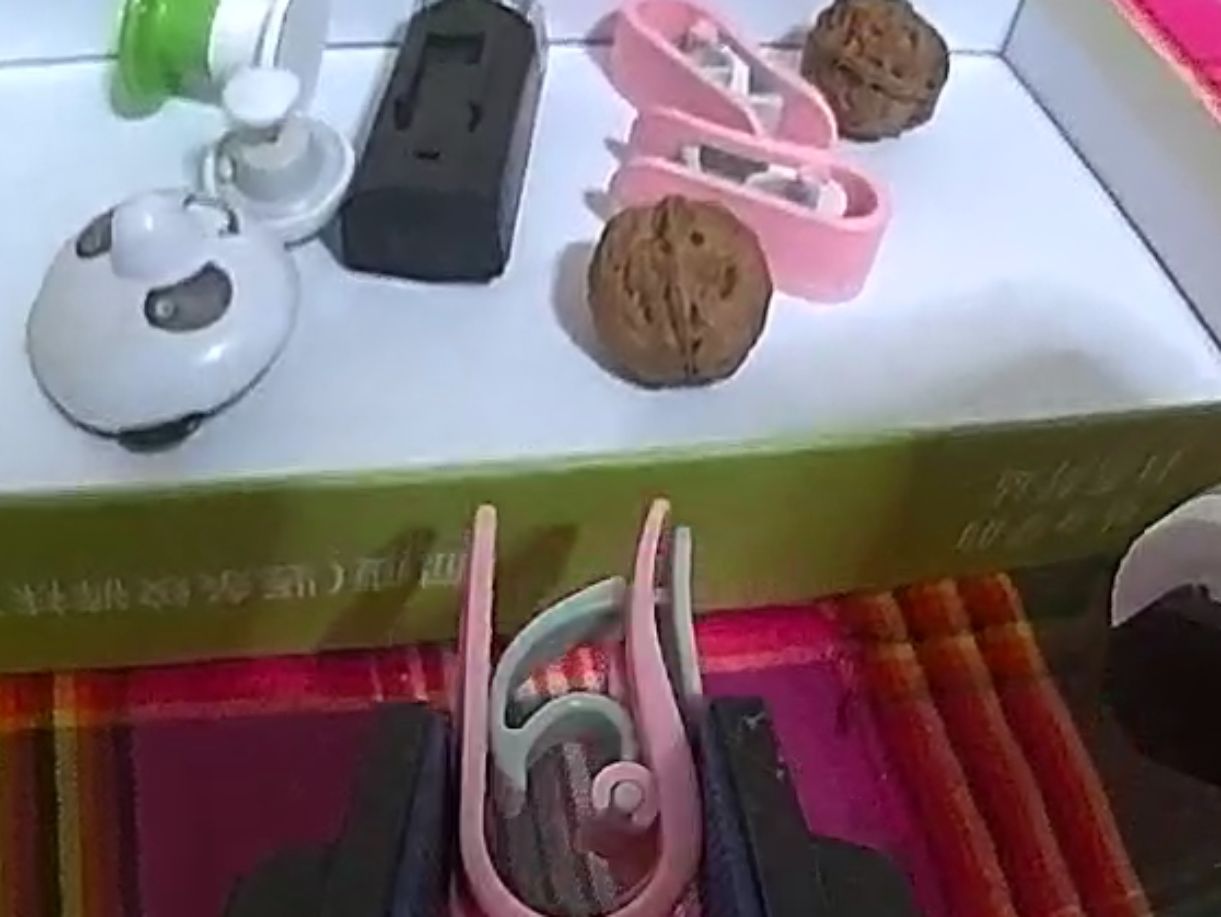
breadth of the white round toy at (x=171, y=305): 3.8 cm.
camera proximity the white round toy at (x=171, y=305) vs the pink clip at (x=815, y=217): The white round toy.
